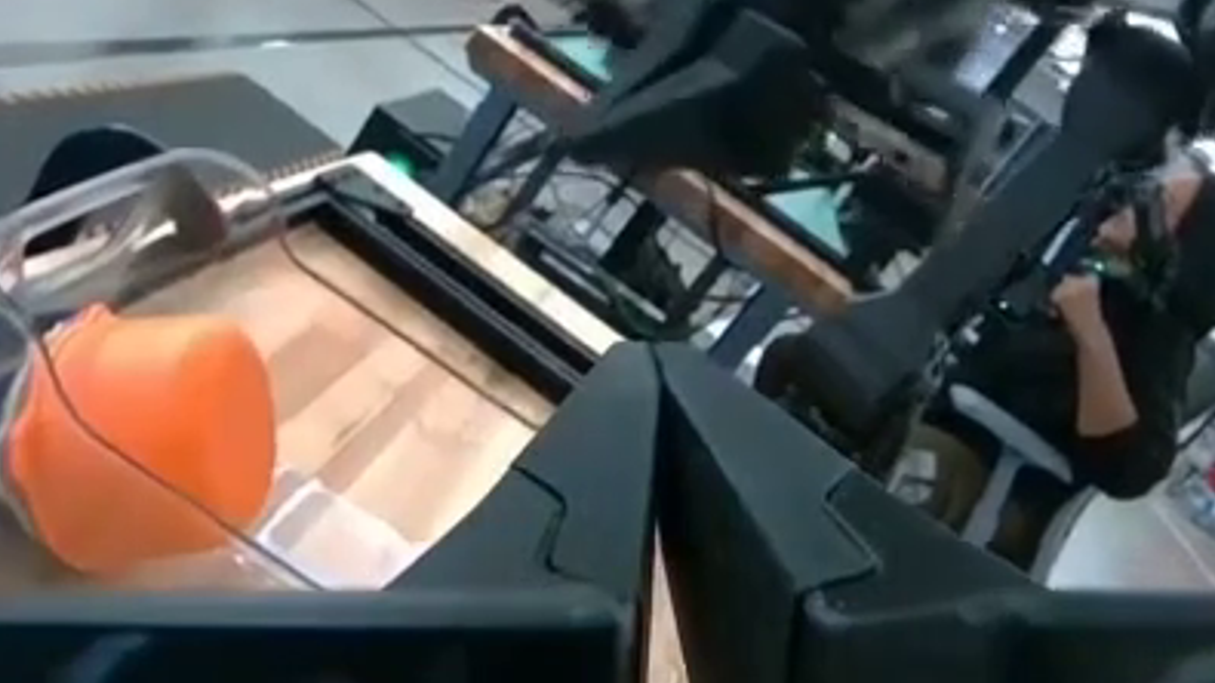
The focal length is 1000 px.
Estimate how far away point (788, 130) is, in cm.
33.4
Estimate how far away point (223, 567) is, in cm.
38.3
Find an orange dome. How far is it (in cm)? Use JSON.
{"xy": [149, 438], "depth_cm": 31.1}
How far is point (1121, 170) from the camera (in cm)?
59.5
